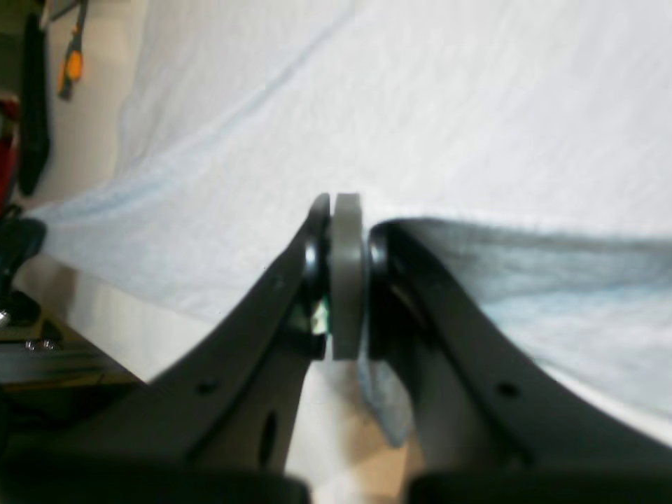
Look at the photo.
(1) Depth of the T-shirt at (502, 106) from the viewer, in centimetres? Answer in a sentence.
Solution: I'd estimate 18.7 centimeters.
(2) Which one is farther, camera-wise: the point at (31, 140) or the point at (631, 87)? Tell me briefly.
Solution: The point at (31, 140), I'd say.
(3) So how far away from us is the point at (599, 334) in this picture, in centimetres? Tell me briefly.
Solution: Roughly 15.0 centimeters.
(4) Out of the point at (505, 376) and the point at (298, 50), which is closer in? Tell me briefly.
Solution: Looks like the point at (505, 376).
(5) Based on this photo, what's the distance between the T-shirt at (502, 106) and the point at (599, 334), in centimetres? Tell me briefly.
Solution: Estimated: 11.5 centimeters.
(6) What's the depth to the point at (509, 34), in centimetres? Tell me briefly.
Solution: Looks like 19.1 centimeters.
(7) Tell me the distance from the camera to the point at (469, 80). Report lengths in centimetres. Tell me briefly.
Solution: Maybe 20.2 centimeters.
